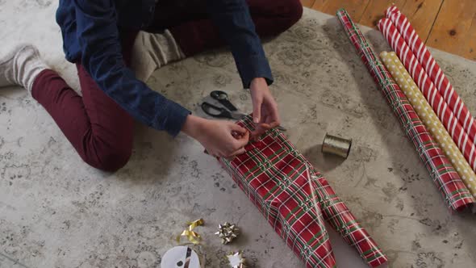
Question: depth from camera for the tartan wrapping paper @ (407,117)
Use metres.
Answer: 1.72m

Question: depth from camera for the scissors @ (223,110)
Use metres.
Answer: 1.75m

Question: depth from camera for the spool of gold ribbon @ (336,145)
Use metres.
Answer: 1.68m

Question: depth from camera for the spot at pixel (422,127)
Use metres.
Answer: 1.69m

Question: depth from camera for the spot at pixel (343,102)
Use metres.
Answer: 1.80m

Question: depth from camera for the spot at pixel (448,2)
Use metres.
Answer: 2.02m

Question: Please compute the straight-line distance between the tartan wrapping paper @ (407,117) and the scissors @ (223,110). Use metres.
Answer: 0.46m

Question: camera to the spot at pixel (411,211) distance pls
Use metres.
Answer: 1.62m

